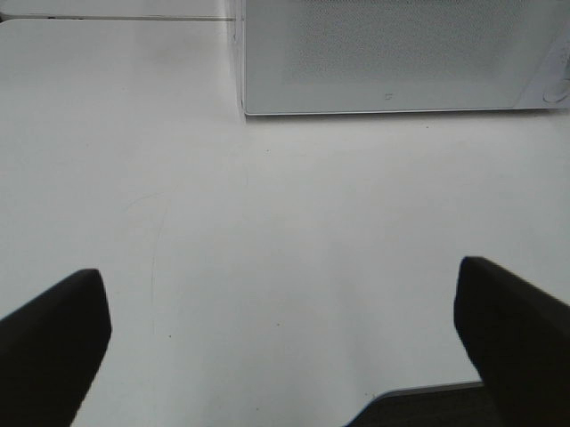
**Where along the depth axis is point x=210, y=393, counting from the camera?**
13.5 in.

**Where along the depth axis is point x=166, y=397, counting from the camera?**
13.3 in.

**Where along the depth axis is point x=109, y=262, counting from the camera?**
16.0 in.

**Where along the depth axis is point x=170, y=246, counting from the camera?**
16.6 in.

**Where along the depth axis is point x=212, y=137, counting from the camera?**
20.5 in.

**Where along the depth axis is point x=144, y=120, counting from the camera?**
20.9 in.

